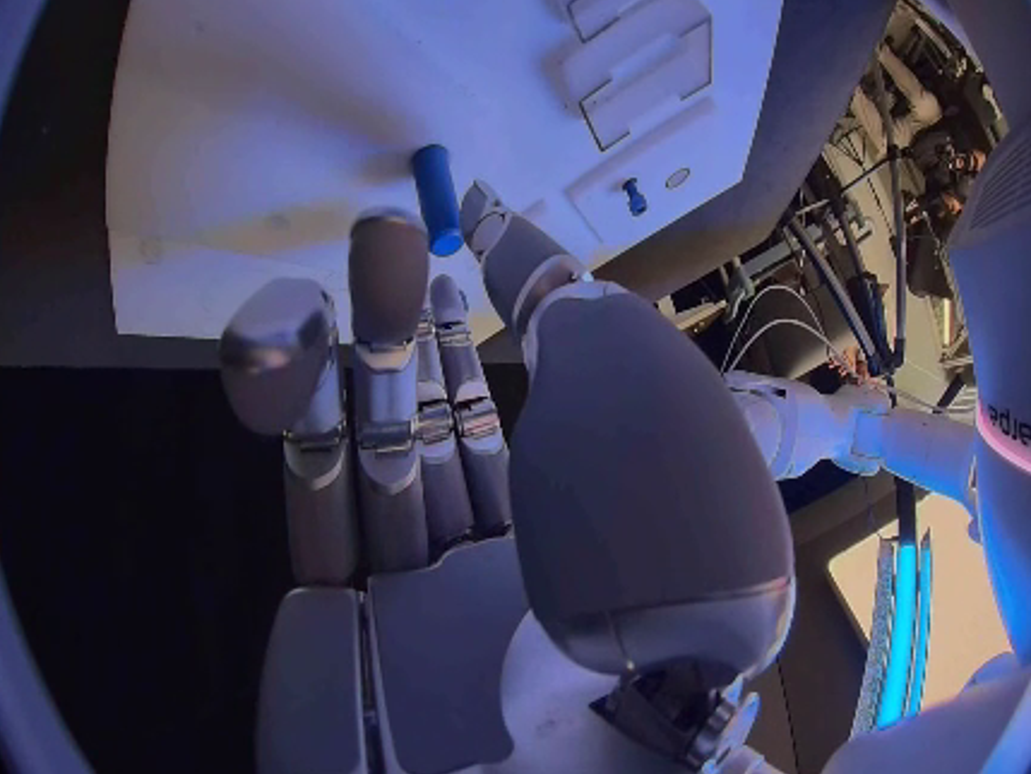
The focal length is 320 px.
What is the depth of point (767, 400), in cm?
32.7
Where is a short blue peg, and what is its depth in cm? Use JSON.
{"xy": [433, 200], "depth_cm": 12.1}
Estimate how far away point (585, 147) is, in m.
0.181
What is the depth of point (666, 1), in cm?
9.1
